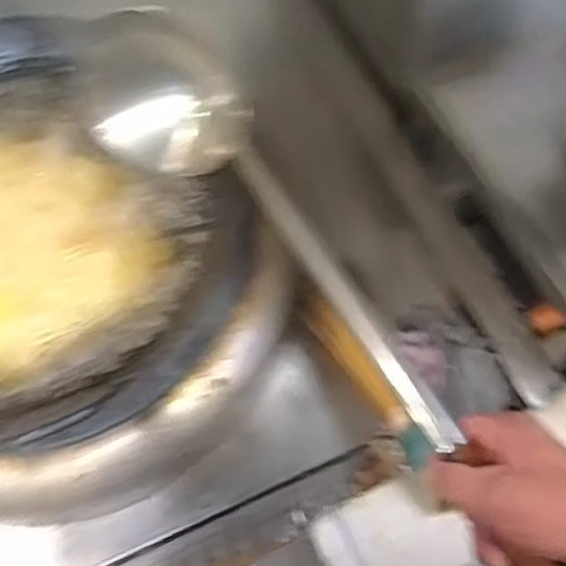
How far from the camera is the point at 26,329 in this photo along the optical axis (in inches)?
25.89

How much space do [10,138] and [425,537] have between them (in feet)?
1.784

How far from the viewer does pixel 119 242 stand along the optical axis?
0.685 meters

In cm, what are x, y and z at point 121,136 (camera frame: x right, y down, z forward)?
(-13.4, -12.1, 62.9)

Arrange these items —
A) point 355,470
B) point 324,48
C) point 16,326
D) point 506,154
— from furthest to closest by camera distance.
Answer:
point 324,48
point 506,154
point 355,470
point 16,326

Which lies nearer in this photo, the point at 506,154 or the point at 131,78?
the point at 131,78

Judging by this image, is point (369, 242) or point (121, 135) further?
point (369, 242)

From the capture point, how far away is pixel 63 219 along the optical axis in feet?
2.286

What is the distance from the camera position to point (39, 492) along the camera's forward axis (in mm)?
703

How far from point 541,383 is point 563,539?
0.339 meters

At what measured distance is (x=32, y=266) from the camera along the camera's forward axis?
0.678 metres

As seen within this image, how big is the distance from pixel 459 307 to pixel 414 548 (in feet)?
0.870

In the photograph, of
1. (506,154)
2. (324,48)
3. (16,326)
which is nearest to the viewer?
(16,326)

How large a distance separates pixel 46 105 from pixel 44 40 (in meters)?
0.089

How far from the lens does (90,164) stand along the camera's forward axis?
0.719m

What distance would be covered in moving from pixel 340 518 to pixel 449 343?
21.3 centimetres

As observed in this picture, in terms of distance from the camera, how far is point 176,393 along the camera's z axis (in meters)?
0.732

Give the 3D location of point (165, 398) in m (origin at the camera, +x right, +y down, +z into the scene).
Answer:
(-0.116, 0.114, 0.733)

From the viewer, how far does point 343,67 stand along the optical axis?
937 millimetres

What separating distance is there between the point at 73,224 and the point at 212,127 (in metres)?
0.164

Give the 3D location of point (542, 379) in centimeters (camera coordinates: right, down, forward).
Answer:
(26.3, 9.8, 73.8)

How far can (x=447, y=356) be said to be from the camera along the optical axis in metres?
0.745
